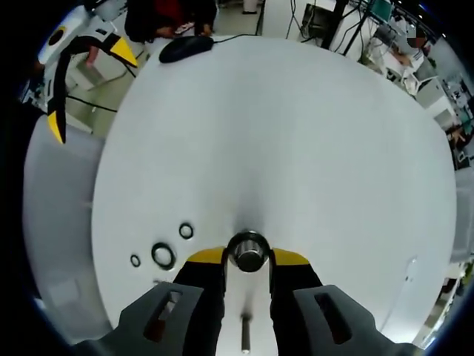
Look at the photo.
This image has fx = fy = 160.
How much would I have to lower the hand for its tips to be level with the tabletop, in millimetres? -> I'd estimate 33 mm.
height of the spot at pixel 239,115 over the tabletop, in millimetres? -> Its height is 0 mm.
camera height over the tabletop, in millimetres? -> It's 167 mm up.
